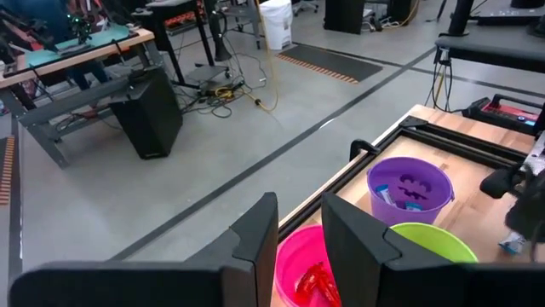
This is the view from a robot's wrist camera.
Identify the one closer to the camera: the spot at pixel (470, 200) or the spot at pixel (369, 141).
The spot at pixel (470, 200)
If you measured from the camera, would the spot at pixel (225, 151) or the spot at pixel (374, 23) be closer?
The spot at pixel (225, 151)
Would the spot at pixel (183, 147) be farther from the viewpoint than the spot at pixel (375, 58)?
Nope
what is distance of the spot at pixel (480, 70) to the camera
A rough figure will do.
9ft
